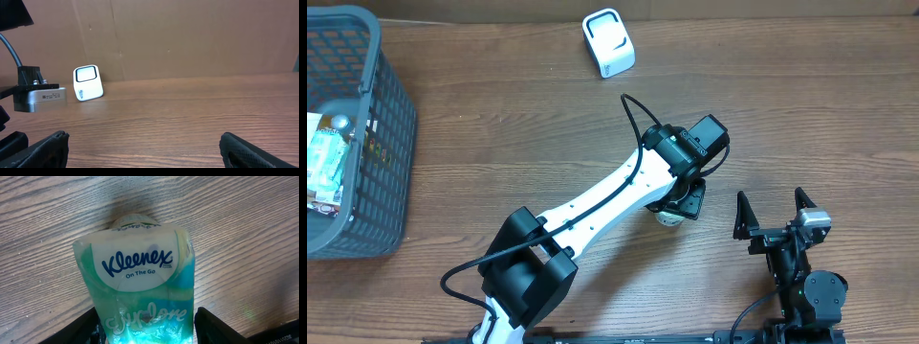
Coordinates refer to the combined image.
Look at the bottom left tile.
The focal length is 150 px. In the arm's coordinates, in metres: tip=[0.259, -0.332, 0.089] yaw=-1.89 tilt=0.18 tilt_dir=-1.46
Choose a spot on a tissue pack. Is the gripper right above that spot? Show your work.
Tissue pack: pixel (142, 283)
Where the gripper would land: (148, 313)
Offset right in the picture ≈ -0.005 m
Offset up in the picture ≈ 0.032 m
Picture right, in the arm's axes = (cos(yaw), sin(yaw)) = (cos(-1.89), sin(-1.89)) = (-0.314, -0.949)
Picture up, in the arm's axes = (-sin(yaw), cos(yaw)) = (0.949, -0.314)
Move = offset right · picture right + offset up · picture up = -0.005 · (-0.314, -0.949) + 0.032 · (0.949, -0.314) = (0.032, -0.005) m
Target = tip + move = (0.259, -0.332) + (0.032, -0.005) = (0.291, -0.337) m
Length of the move = √(0.032² + (-0.005)²) = 0.032 m
Lined up (within 0.02 m)? 0.032 ≥ 0.02, so no
